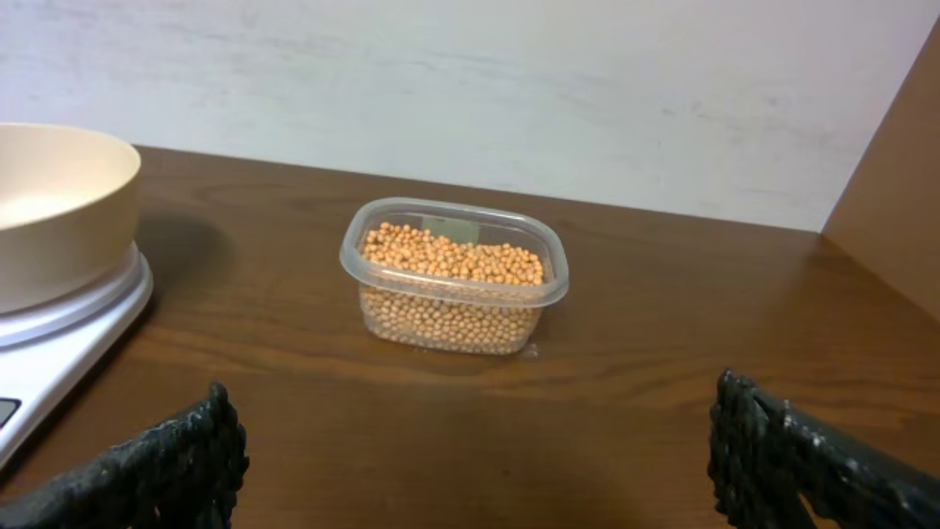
1. The scale at (60, 332) is to the right of the end effector, true?
1: No 2: Yes
1: No
2. if the hand moves 9 centimetres straight ahead, does it still fall short of the scale at (60, 332)
1: Yes 2: No
1: Yes
